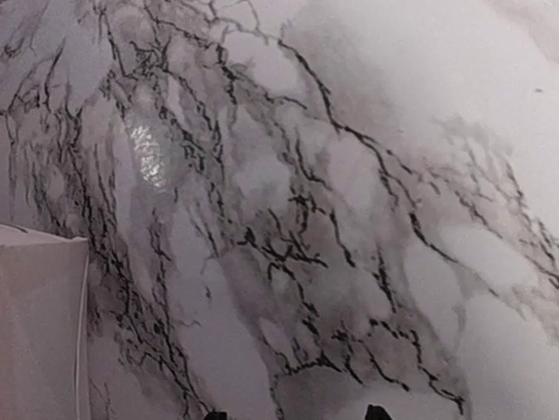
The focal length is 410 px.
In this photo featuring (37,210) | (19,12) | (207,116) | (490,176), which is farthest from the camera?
(19,12)

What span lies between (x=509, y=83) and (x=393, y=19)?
4.0 centimetres

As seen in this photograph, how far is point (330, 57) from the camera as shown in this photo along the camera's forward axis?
0.118 m

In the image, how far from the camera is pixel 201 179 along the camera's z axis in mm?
128

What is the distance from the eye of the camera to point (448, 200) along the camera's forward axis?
4.05 inches

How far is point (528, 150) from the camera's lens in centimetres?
9.7

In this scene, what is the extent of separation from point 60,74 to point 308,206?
129 millimetres

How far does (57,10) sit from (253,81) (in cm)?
12.6

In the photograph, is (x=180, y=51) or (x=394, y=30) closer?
(x=394, y=30)

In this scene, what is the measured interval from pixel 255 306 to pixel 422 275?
0.048 m

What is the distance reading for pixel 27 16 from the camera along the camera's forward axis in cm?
17.8

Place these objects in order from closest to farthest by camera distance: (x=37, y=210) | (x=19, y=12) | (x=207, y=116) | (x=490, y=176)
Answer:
(x=490, y=176), (x=207, y=116), (x=37, y=210), (x=19, y=12)

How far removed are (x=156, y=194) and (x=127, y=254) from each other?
0.076 ft

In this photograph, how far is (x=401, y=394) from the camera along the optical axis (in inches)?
3.97

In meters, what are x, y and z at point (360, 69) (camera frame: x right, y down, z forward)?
(0.024, -0.041, 0.115)

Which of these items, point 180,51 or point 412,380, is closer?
point 412,380

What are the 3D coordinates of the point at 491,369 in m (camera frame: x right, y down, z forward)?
(0.056, 0.042, 0.094)

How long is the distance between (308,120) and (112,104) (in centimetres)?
7.8

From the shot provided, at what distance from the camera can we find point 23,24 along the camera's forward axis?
178 millimetres

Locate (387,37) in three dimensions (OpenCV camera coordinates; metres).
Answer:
(0.032, -0.052, 0.113)

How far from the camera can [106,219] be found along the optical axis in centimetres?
13.9

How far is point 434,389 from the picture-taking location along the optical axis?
9.8 centimetres

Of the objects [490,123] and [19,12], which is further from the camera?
[19,12]
